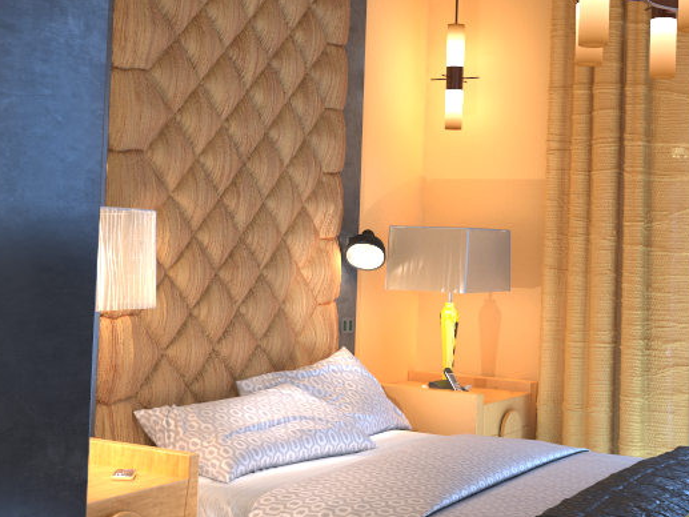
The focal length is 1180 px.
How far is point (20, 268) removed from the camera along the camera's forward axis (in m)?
2.29

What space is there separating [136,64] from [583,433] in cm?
273

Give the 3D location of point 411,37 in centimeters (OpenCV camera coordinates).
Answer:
(35, -115, 608)

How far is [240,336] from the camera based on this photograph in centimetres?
479

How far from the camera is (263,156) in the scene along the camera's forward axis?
488 centimetres

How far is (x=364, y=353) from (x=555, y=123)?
4.76 feet

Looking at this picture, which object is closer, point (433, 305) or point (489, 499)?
point (489, 499)

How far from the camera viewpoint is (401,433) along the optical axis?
5.15 metres

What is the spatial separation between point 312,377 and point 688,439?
1.75 m

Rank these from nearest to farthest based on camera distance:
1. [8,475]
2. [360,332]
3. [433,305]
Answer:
[8,475], [360,332], [433,305]

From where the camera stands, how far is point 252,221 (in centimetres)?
487

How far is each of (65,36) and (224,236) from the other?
7.66 ft

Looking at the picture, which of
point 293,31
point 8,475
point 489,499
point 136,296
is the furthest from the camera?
point 293,31

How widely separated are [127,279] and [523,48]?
3074 millimetres

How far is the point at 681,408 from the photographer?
5352mm

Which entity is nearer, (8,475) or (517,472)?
(8,475)

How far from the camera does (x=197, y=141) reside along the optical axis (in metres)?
4.53

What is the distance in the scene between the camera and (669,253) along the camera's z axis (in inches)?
211

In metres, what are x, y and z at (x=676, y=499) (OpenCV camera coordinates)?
(1.03, 0.74, 3.66)

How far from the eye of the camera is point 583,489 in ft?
12.3

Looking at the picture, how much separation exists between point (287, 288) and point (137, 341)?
939mm

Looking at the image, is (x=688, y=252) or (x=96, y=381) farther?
(x=688, y=252)

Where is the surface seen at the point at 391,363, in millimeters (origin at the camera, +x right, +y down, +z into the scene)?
(238, 527, 6023)
